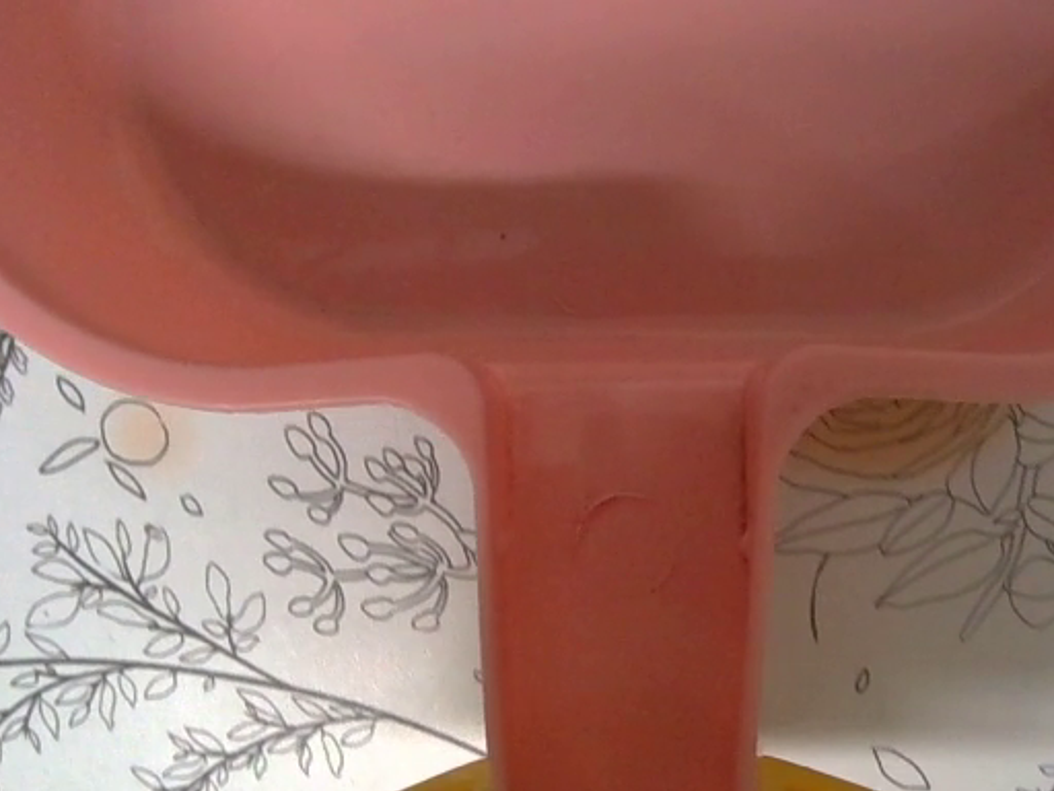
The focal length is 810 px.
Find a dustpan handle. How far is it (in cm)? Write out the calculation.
Pixel: (624, 555)
Edge pixels: (484, 676), (758, 676)
Apparent span = 758 - 484 = 274 px
True span ~ 2.5 cm
Distance = focal length * true span / apparent span = 810 * 2.5 / 274 = 7.4 cm
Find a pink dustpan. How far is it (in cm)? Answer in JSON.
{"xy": [612, 235], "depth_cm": 9.9}
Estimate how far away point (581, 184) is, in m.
0.098
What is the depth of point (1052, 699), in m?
0.110
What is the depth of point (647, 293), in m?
0.101
